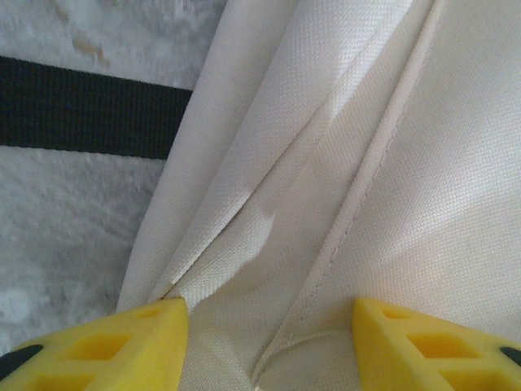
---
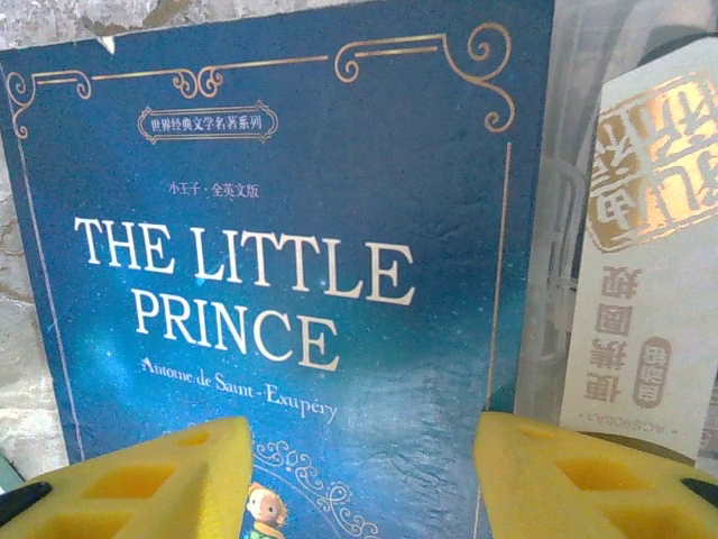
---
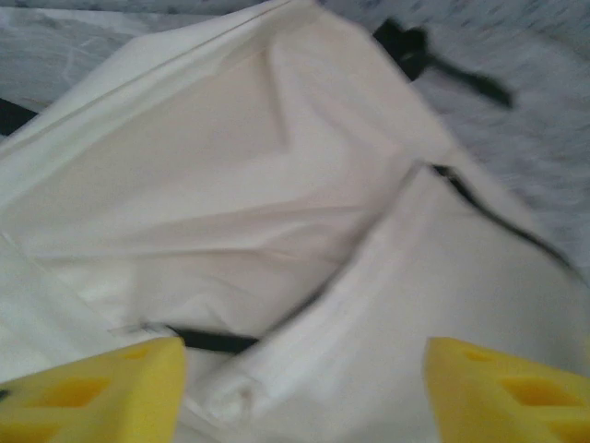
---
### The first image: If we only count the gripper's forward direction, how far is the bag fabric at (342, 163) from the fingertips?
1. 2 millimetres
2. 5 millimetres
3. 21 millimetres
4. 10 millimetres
3. 21 millimetres

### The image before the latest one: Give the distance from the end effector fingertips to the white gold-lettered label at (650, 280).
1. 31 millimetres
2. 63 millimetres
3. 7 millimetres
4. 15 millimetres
2. 63 millimetres

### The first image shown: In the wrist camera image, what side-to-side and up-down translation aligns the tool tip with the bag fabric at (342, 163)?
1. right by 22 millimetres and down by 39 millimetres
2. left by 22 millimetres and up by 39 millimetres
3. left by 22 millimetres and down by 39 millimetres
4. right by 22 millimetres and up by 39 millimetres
4. right by 22 millimetres and up by 39 millimetres

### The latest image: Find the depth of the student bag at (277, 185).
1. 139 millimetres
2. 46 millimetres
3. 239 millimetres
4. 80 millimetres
3. 239 millimetres

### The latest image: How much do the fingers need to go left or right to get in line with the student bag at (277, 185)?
left by 18 millimetres

